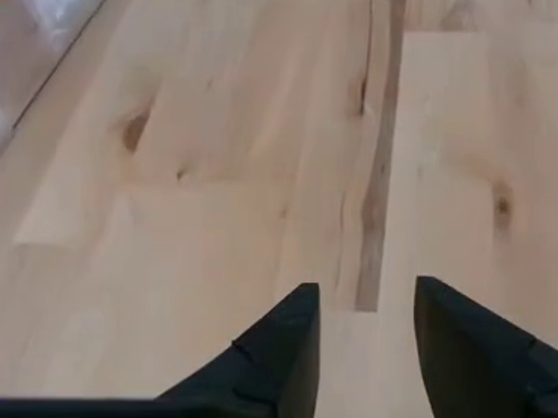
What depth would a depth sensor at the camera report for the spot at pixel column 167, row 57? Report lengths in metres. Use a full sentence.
The distance between the lens and the spot at pixel column 167, row 57 is 0.298 m.
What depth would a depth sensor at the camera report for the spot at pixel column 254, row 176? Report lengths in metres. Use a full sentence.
The distance between the lens and the spot at pixel column 254, row 176 is 0.242 m.
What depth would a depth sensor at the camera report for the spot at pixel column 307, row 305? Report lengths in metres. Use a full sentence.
The distance between the lens and the spot at pixel column 307, row 305 is 0.090 m.
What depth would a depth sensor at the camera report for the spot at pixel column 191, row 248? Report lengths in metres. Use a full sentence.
The distance between the lens and the spot at pixel column 191, row 248 is 0.228 m.
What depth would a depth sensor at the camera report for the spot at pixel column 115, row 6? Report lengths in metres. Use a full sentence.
The distance between the lens and the spot at pixel column 115, row 6 is 0.334 m.
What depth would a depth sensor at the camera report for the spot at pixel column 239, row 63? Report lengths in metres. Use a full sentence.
The distance between the lens and the spot at pixel column 239, row 63 is 0.286 m.
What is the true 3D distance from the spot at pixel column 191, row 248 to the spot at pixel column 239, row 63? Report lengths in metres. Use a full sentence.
As the crow flies, the spot at pixel column 191, row 248 to the spot at pixel column 239, row 63 is 0.118 m.
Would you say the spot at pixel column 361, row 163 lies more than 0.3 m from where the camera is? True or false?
False.
